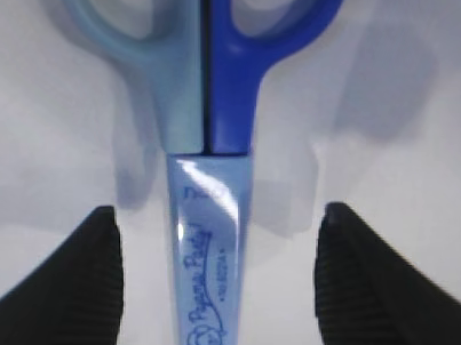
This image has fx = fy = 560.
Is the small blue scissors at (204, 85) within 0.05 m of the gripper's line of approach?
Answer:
yes
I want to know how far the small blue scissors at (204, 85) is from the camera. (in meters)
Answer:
Its depth is about 0.111 m.
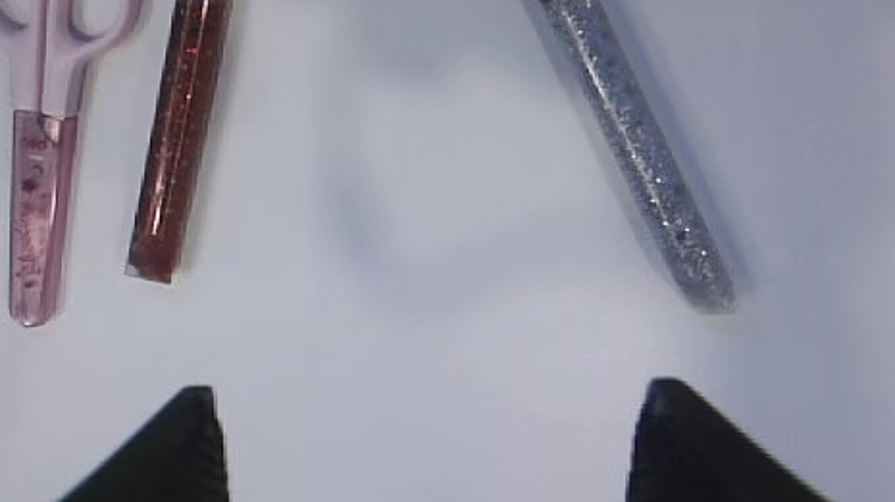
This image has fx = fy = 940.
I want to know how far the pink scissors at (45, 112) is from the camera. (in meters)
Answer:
Its depth is about 0.287 m.
